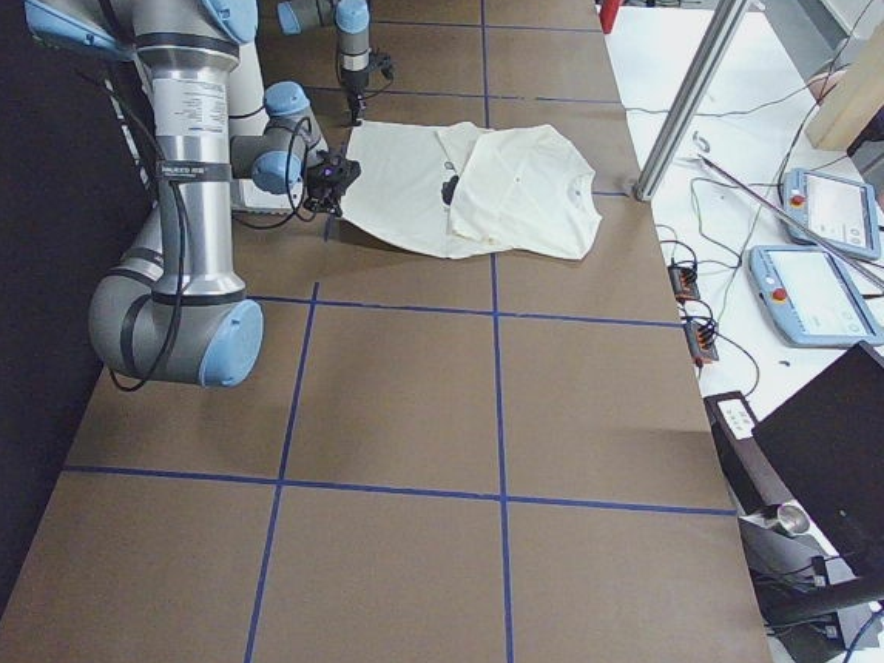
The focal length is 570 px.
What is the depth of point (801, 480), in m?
0.941
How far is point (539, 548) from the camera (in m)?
0.955
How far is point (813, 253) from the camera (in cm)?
143.2
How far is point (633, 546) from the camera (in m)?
0.956
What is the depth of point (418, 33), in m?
1.895
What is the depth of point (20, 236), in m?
0.939
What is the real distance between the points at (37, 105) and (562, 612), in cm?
118.8
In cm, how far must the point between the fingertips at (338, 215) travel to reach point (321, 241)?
10.2
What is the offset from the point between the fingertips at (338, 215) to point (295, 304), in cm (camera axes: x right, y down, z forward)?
-9.2, 20.2, -3.1
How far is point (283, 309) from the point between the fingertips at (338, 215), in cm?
24.5
